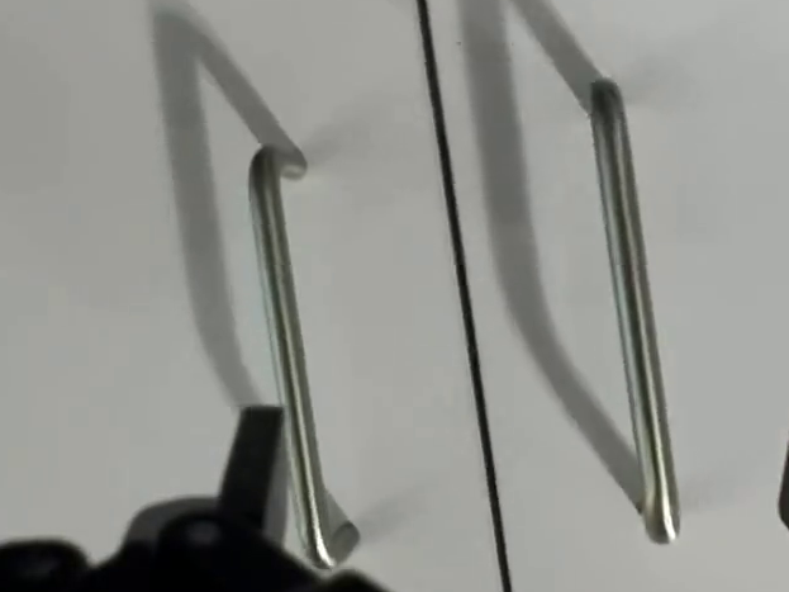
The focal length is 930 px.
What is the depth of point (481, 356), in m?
0.253
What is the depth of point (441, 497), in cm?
25.7
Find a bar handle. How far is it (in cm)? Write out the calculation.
Pixel: (635, 311)
Edges: (605, 80), (662, 543)
Size in the image = sqrt((662 - 605)^2 + (543 - 80)^2) = 466 px
Physical size: about 11.1 cm
Depth = focal length * physical size / size in the image = 930 * 11.1 / 466 = 22.2 cm
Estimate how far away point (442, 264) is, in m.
0.253
